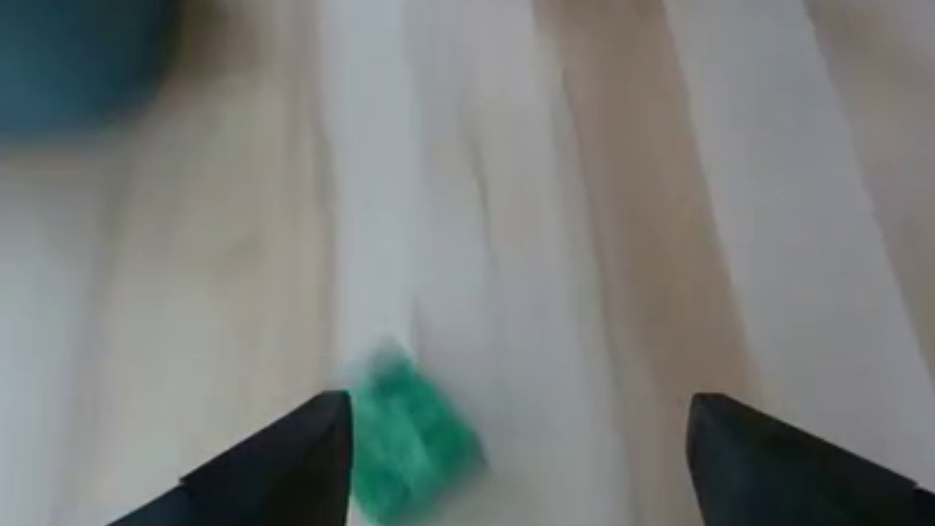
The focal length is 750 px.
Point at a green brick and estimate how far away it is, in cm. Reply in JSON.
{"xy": [407, 439], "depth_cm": 16.8}
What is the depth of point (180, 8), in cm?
25.2
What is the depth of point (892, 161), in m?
0.208
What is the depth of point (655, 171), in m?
0.212
